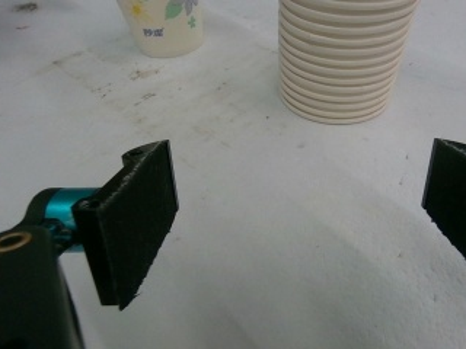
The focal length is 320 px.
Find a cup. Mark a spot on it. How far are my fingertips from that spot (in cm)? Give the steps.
Where the fingertips would meet: at (299, 192), depth: about 11.2 cm
Cup: at (160, 25), depth: about 22.3 cm
Forward = object depth - fingertip depth = 22.3 - 11.2 = 11.1 cm
Right of the fingertips: about -8.9 cm
Down from the fingertips: about -11.2 cm
Distance = sqrt(forward^2 + right^2 + down^2) = sqrt(11.1^2 + (-8.9)^2 + (-11.2)^2) = 18.1 cm
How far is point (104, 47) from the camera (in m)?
0.259
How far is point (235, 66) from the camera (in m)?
0.230
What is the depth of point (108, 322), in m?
0.113
